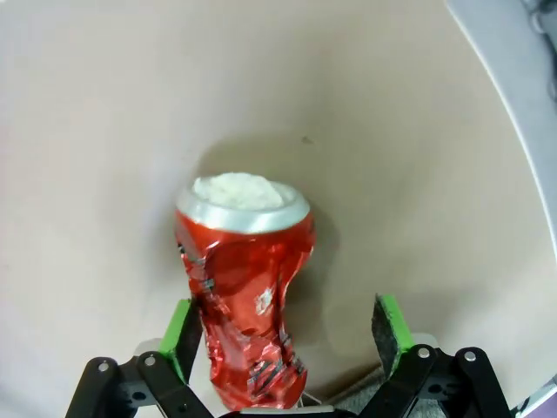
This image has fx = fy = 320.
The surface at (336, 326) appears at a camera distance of 7 in.
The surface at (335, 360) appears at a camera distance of 8 in.
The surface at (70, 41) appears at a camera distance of 4 in.
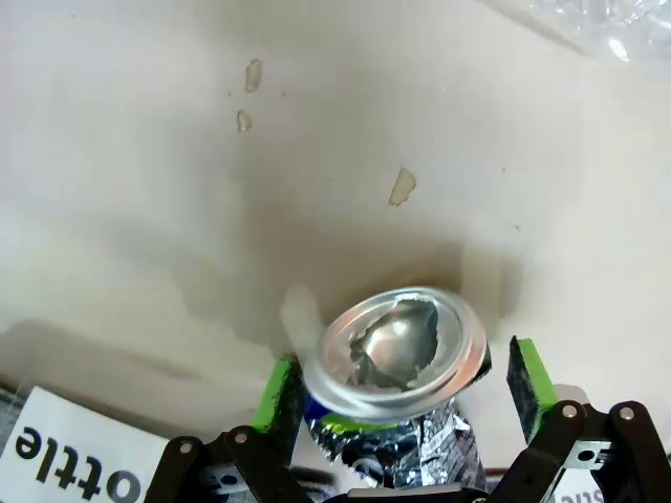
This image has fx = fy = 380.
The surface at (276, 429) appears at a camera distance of 4 in.
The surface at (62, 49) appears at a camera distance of 4 in.
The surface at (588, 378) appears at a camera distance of 7 in.
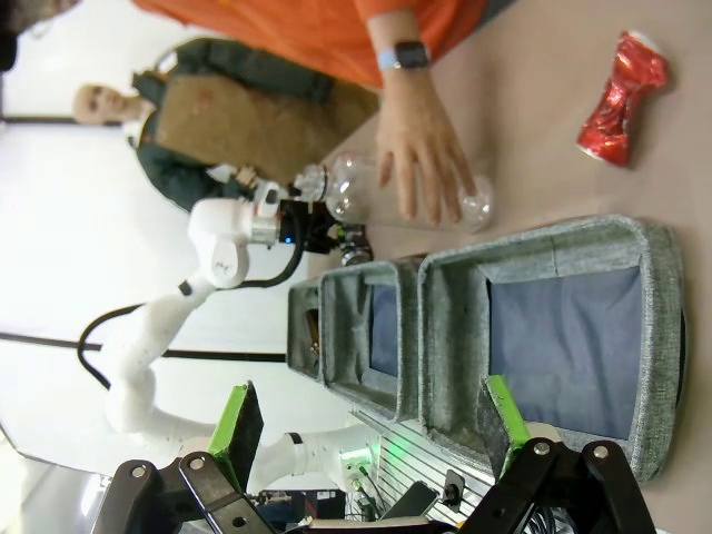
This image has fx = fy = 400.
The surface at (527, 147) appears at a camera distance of 17 in.
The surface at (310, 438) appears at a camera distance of 40 in.
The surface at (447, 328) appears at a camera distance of 19 in.
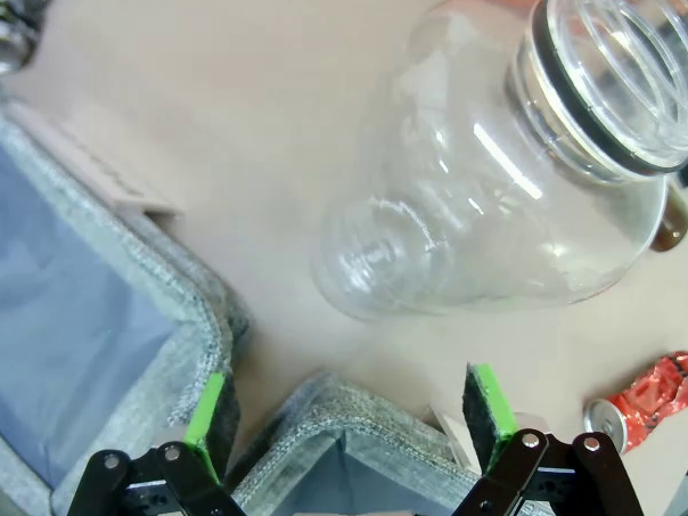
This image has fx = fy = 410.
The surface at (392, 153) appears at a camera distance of 11 in.
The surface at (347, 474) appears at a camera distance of 9 in.
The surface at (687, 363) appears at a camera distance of 10 in.
